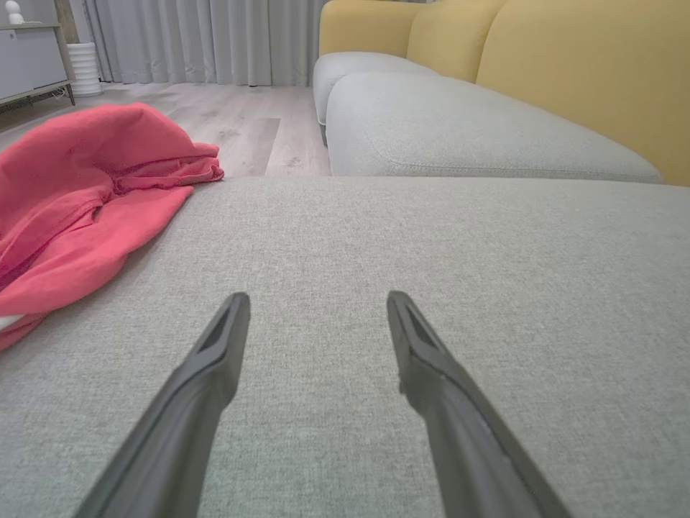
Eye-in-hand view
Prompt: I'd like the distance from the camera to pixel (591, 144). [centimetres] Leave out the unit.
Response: 69.3

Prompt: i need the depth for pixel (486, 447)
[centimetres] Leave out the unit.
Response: 6.1

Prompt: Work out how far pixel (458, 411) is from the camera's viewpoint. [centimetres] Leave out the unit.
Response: 6.9

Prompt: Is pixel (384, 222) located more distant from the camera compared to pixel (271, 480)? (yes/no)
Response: yes

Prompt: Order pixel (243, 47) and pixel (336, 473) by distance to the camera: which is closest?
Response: pixel (336, 473)

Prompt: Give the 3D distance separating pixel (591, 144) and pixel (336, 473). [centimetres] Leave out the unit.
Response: 78.5

